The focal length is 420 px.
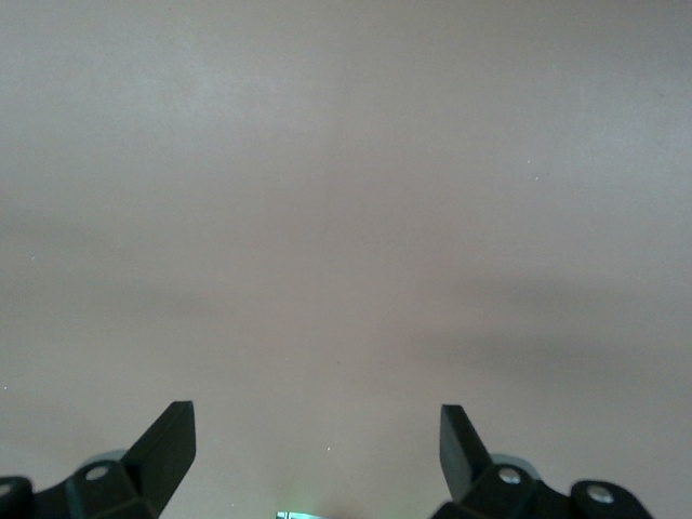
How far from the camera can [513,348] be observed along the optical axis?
57.0cm

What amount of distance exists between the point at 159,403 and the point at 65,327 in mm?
179

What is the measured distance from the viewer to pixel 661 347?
55.4 cm

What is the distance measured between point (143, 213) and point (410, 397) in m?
0.451

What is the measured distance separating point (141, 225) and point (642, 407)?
73.6 centimetres

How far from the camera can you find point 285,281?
57.3 centimetres

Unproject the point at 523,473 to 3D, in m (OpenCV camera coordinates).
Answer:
(0.045, 0.054, 0.106)

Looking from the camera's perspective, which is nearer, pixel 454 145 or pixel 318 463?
pixel 454 145

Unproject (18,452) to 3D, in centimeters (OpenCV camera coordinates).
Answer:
(-53.5, 31.0, 67.3)

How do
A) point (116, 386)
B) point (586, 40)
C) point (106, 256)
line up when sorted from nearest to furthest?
point (586, 40), point (106, 256), point (116, 386)

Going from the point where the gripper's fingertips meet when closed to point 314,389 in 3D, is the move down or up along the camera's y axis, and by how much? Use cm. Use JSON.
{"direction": "down", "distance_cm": 12.7}

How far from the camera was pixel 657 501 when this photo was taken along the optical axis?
604 mm

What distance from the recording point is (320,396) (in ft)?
1.998

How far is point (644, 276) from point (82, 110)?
76.0 centimetres

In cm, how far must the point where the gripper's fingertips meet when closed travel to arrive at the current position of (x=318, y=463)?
53.5

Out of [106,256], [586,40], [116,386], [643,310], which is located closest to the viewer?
[586,40]

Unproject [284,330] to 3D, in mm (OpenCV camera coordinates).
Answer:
(-90, 97, 589)

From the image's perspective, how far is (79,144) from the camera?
1.805ft

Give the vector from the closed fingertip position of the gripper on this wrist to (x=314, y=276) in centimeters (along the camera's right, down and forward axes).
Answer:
(-3.6, -3.9, 40.4)

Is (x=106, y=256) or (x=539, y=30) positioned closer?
(x=539, y=30)

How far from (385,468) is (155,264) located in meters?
0.452

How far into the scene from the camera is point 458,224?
0.537 meters

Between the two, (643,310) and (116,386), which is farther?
(116,386)

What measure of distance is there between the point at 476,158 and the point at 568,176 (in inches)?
4.55

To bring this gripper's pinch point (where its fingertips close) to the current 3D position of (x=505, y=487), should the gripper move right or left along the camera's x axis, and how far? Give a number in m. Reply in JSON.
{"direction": "right", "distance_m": 0.049}

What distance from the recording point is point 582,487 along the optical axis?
9.9cm

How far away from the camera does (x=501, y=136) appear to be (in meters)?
0.509
